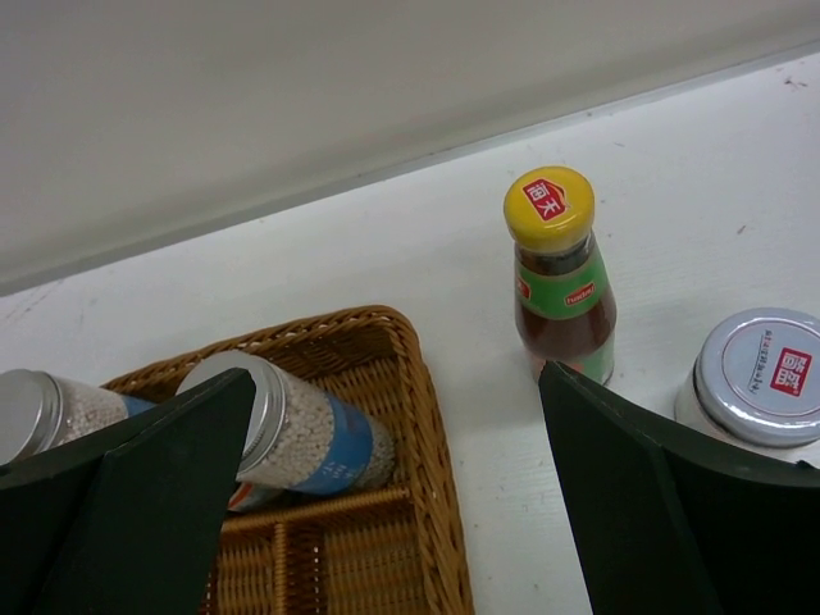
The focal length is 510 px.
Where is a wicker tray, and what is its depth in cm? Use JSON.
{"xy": [379, 551], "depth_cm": 32.8}
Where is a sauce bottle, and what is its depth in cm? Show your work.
Position in the image: (565, 301)
Edges: (517, 281), (605, 271)
Size in pixels = √((605 − 517)² + (281 − 271)²) = 89 px
Real size ≈ 3.8 cm
Distance from the camera = focal length × real size ÷ size in pixels = 510 × 3.8 ÷ 89 = 21.8 cm
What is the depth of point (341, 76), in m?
0.414
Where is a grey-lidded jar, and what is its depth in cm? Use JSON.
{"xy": [750, 393], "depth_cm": 22.2}
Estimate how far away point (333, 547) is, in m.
0.338
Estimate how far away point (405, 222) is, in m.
0.448
